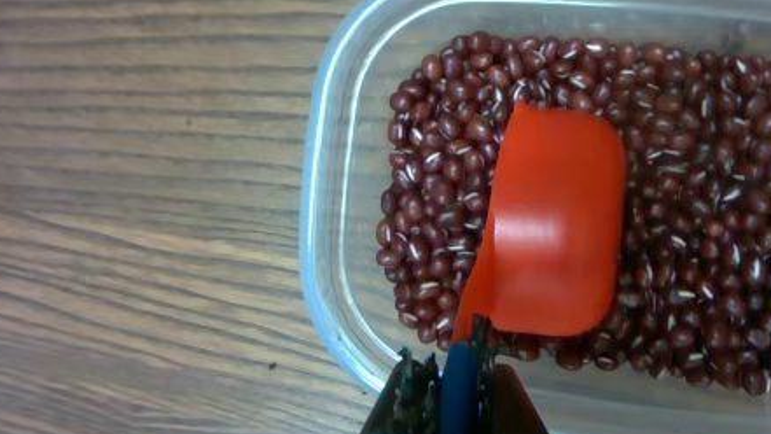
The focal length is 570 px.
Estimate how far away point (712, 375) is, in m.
0.151
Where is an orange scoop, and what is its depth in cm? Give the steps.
Position in the image: (544, 268)
Opposite edges: (528, 332), (585, 113)
Size in pixels = √((585 - 528)² + (332 - 113)²) = 226 px
Actual size ≈ 5.8 cm
Depth = focal length × actual size / size in pixels = 570 × 5.8 / 226 = 14.6 cm
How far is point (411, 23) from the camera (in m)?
0.143
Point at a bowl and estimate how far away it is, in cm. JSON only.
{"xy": [689, 0], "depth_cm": 13.3}
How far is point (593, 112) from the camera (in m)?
0.159
